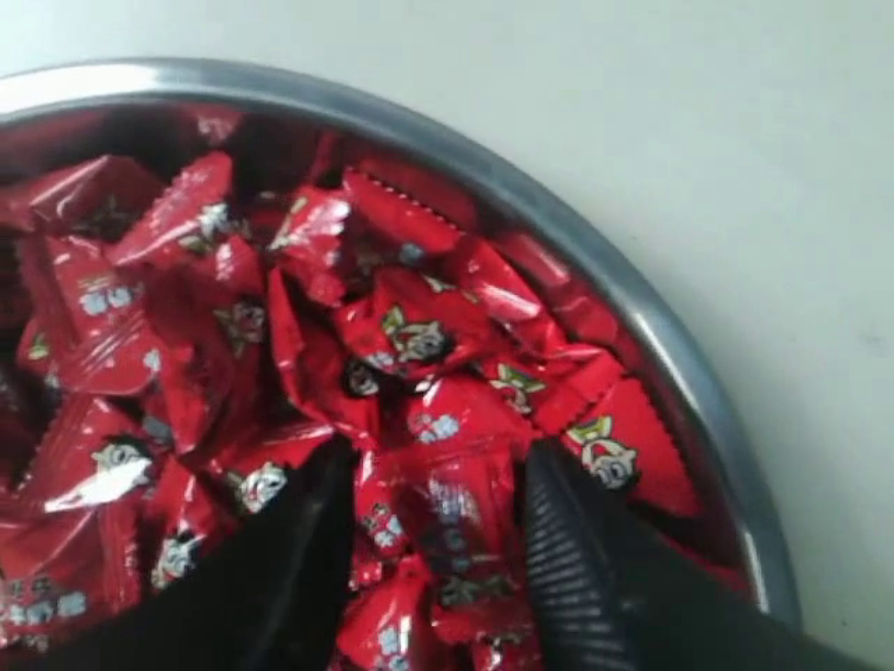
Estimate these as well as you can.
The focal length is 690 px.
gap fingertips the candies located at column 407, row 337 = 0.030 meters
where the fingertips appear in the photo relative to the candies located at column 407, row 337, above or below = below
